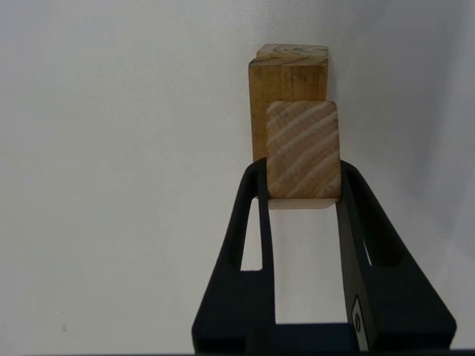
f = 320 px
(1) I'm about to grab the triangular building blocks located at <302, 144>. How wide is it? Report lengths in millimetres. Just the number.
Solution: 22
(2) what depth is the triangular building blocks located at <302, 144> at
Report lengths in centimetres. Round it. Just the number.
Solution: 10
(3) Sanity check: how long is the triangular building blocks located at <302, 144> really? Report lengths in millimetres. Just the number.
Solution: 32
